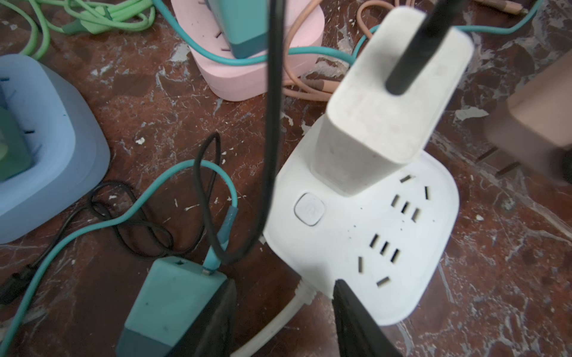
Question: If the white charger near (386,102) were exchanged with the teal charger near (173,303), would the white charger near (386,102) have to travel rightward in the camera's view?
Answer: no

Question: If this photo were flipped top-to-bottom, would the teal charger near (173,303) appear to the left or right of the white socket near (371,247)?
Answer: left

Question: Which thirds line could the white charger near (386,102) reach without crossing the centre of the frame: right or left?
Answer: right

